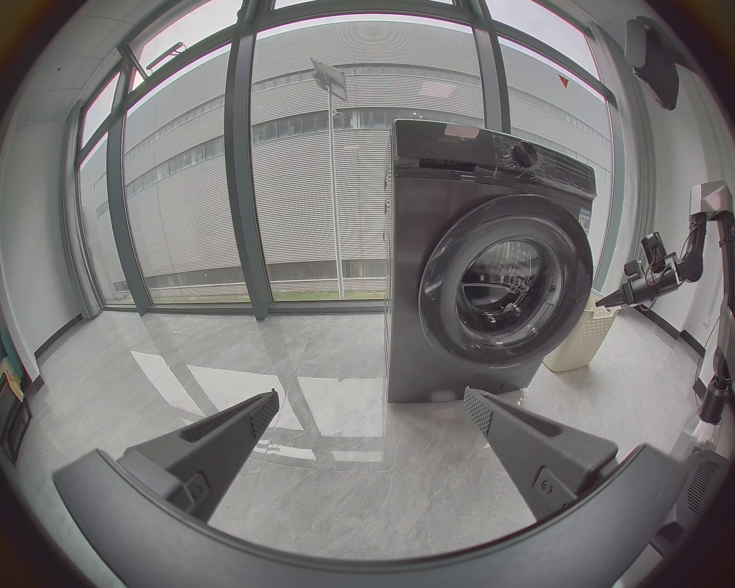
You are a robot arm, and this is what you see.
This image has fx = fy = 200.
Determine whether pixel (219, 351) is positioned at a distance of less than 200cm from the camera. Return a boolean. true
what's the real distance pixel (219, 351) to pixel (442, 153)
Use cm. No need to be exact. Just about 127cm.
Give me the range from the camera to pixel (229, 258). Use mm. About 1194mm.
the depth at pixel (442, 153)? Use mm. Pixel (442, 153) sits about 322mm away.
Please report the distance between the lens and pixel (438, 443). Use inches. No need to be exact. Somewhere near 20in.
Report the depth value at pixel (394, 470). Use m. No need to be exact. I'd estimate 0.45m.
